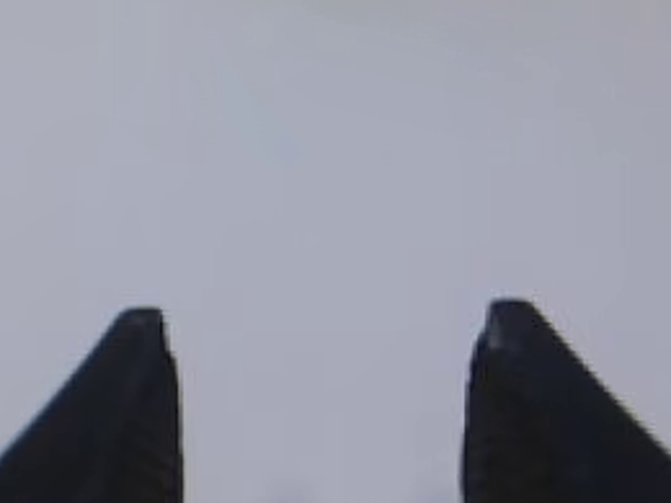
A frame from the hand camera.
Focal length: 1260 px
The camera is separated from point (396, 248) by 37.6 centimetres.
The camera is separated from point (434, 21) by 42.2 centimetres.
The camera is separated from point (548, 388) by 10.2 centimetres.
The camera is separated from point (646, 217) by 38.8 centimetres.
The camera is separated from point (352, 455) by 34.4 centimetres.
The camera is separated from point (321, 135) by 39.5 centimetres.
